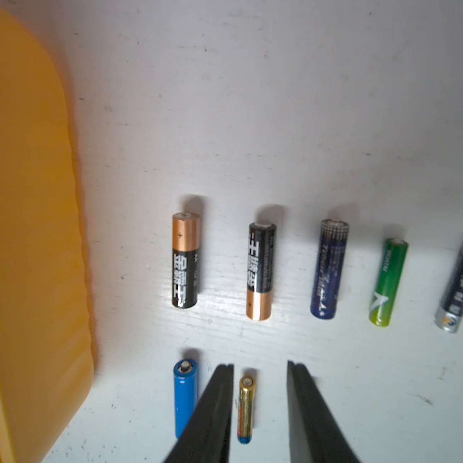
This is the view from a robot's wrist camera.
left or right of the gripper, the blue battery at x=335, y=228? right
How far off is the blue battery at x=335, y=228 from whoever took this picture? 4.8 inches
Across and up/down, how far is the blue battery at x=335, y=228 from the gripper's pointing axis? 1.4 inches right, 1.3 inches up
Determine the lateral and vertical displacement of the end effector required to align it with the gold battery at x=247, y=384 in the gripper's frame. 0.2 inches left, 2.4 inches down
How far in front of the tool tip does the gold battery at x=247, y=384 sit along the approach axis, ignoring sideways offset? 1.5 inches
